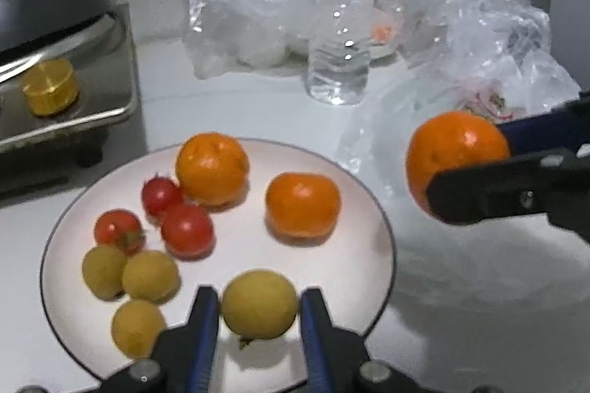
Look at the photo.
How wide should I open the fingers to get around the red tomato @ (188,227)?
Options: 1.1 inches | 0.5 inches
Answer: 1.1 inches
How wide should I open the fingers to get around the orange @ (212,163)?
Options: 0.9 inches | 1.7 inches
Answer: 1.7 inches
